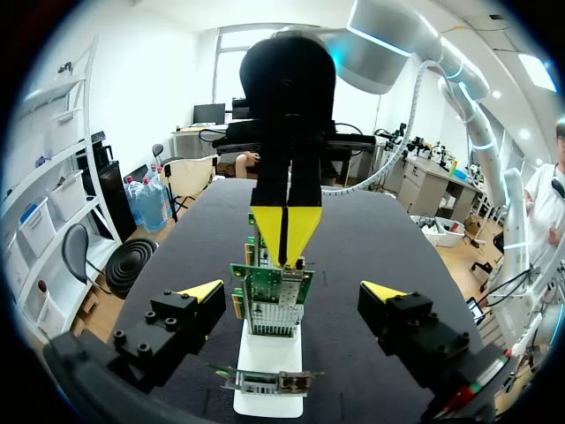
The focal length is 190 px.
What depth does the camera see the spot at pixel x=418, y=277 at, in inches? Looks like 12.5 in.
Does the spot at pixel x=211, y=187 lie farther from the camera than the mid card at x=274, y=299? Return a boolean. true
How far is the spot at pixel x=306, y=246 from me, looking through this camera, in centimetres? 38.4 cm from the camera.
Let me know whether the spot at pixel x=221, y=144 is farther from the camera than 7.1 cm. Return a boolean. true
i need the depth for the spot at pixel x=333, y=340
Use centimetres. The depth is 21.6 cm.
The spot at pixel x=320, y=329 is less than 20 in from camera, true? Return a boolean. true
